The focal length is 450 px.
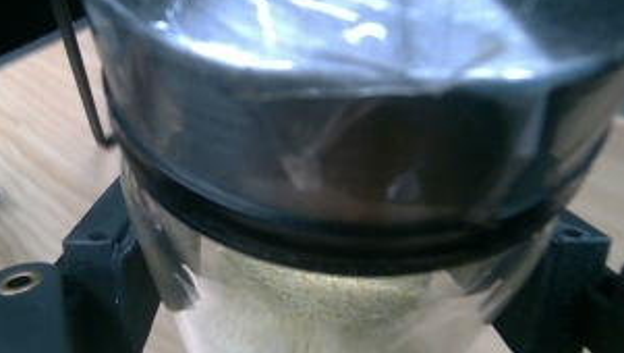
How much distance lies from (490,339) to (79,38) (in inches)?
17.11

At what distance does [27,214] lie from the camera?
28.0 cm

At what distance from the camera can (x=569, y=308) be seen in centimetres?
7.8

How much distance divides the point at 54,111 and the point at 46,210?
107 mm

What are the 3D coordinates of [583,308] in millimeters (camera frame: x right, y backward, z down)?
(43, -77, 21)

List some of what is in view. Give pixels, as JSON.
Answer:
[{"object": "clear jar", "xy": [367, 163]}]

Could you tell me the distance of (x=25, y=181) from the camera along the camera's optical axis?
0.298m

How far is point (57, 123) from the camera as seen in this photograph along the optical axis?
340mm

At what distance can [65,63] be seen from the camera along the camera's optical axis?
397 millimetres

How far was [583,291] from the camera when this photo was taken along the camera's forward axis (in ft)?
0.252

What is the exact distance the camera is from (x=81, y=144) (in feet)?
1.074

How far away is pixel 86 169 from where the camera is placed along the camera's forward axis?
31.1 cm

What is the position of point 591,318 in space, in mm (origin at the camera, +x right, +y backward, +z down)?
(43, -76, 22)
